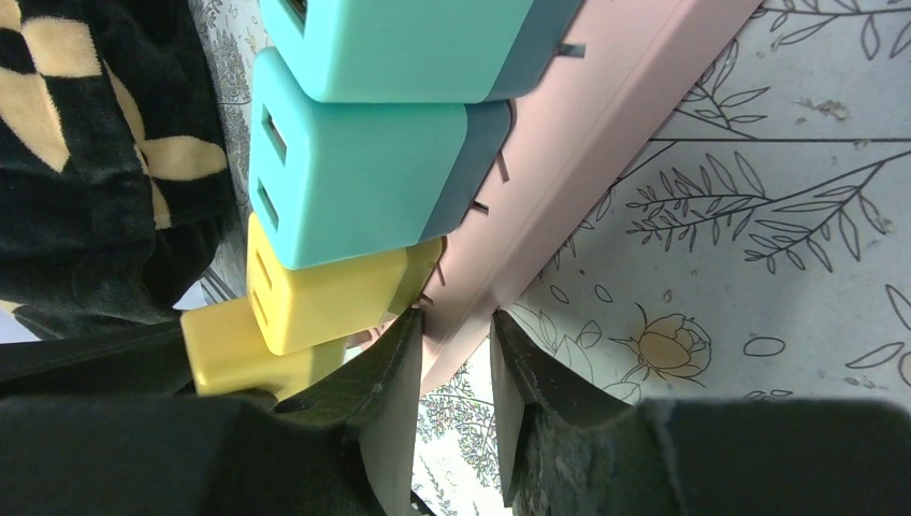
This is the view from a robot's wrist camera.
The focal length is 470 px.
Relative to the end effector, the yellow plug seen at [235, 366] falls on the left.
